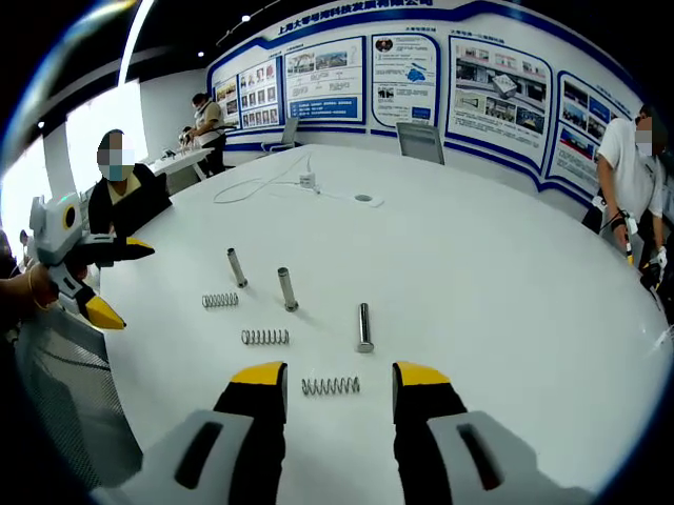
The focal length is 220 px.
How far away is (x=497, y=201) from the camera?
56.3 centimetres

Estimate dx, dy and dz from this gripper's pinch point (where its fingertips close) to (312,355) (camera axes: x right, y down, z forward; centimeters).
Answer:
(-3.3, 3.4, 8.3)

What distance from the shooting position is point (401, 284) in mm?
287

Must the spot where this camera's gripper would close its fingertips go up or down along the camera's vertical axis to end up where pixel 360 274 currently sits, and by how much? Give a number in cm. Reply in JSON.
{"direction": "up", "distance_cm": 4.3}

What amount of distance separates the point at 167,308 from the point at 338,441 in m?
0.281

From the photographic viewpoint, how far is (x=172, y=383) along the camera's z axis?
0.161 meters

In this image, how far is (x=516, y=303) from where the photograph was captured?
24.6cm

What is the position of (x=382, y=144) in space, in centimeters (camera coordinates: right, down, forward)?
(43.2, -120.5, 205.0)

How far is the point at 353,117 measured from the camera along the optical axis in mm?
2025

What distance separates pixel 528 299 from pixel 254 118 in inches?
149.17

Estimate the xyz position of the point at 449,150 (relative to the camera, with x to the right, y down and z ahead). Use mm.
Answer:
(999, -1016, 1696)

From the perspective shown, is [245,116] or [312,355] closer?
[312,355]

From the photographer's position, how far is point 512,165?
1.386 metres

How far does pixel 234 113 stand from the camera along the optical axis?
115.24 inches

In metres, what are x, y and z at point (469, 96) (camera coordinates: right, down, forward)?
(1.096, -1.410, 1.263)

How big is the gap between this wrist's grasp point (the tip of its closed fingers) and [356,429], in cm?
8.6

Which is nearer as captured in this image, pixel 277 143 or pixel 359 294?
pixel 359 294

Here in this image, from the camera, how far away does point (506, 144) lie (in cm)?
132.0

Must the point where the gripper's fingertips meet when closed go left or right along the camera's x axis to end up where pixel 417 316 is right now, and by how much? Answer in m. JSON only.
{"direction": "right", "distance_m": 0.086}

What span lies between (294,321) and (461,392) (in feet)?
0.647

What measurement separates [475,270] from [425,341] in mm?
166

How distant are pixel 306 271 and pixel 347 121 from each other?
2.372 meters

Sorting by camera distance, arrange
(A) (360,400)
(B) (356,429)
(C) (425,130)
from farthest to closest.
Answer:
(C) (425,130), (A) (360,400), (B) (356,429)

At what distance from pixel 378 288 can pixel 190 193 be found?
0.746 m

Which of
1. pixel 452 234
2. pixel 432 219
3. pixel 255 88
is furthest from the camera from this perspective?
pixel 255 88

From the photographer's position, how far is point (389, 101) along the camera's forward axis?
1717 mm

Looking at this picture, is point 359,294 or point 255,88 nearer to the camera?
point 359,294
